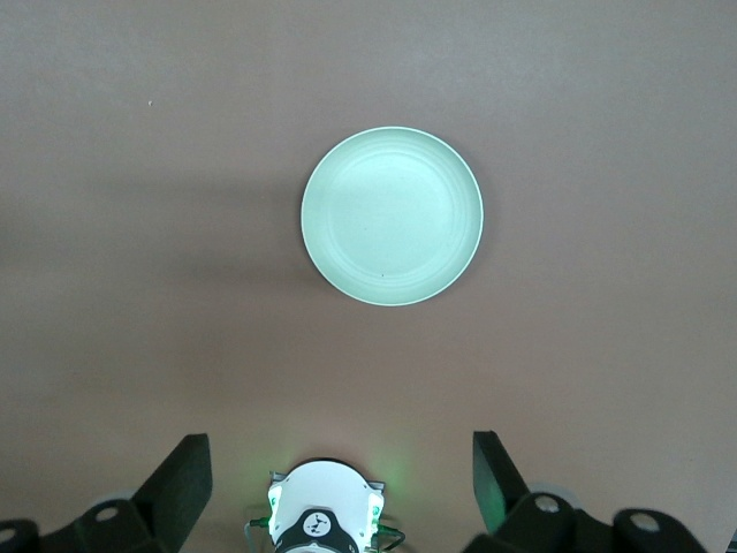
Checking: how far is point (547,401) from my camera right now, in centimeters? About 65.6 centimeters.
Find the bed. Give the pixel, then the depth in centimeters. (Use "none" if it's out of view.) none
Where in the image can you see a pale green plate? (Use "none" if it's out of view.) (393,214)
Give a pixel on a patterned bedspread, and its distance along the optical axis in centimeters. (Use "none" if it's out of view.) none
Kindly provide the distance between point (59,513) and point (143,222). Use centimeters. About 57.5 centimeters.
